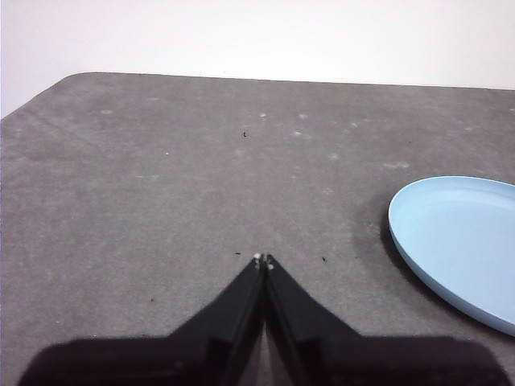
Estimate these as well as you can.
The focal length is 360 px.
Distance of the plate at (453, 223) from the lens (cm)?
The plate sits about 35.3 cm away.

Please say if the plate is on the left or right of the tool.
Right, that's it.

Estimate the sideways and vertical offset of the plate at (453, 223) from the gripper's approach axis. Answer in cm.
It's 18.3 cm right and 7.9 cm down in the gripper's frame.

